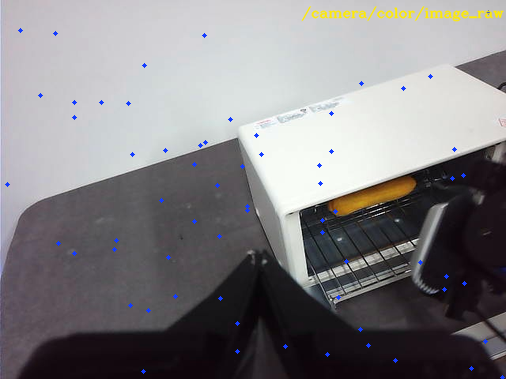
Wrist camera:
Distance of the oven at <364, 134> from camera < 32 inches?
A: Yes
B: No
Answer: A
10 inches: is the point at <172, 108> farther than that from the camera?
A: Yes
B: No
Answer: A
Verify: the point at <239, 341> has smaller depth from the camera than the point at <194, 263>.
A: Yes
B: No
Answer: A
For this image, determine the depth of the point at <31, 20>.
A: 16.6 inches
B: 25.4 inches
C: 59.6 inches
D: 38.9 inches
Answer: B
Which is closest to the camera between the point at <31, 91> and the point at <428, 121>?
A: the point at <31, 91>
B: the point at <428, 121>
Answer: B
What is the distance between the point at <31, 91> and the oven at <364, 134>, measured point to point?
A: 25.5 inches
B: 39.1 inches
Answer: A
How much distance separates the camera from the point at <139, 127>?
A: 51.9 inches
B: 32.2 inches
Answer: B
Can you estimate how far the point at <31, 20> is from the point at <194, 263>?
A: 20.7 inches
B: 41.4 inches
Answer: A
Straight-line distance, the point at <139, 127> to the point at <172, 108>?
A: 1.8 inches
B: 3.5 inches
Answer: B
